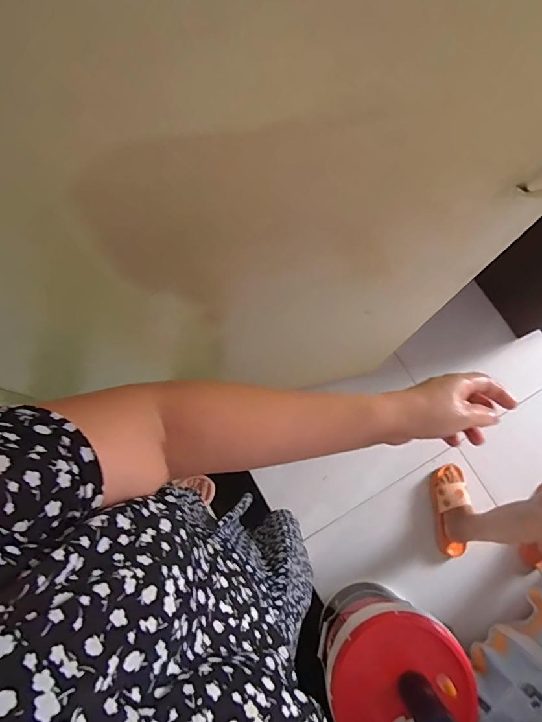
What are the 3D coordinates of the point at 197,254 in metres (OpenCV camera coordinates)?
(-0.082, -0.118, 0.478)

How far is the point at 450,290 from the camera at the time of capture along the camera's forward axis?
76.1 centimetres

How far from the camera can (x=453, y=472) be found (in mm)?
1293

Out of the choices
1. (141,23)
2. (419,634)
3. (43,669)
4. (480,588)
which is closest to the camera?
(43,669)

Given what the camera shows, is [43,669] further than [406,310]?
No

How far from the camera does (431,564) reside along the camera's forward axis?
4.225 ft

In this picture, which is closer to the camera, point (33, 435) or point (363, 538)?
point (33, 435)

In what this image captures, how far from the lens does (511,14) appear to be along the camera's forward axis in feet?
1.105

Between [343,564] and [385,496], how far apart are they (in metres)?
0.233

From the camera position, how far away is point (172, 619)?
264 mm

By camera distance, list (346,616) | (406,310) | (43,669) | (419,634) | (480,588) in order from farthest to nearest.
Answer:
(480,588), (346,616), (419,634), (406,310), (43,669)

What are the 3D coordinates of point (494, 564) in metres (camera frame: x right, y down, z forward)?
(0.653, 0.596, 1.261)

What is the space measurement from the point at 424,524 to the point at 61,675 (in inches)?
50.23

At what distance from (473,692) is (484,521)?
1.242 ft

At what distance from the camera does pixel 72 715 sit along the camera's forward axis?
0.186 meters

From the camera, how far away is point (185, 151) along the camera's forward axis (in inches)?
13.27

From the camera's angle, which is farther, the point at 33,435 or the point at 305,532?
the point at 305,532

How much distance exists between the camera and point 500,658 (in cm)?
104.2

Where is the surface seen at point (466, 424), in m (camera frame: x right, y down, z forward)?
(0.174, 0.056, 0.383)

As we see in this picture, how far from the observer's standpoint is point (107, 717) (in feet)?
0.671

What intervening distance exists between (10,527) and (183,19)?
0.977 feet

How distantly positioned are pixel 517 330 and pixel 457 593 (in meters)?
0.831

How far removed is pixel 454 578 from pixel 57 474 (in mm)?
1353
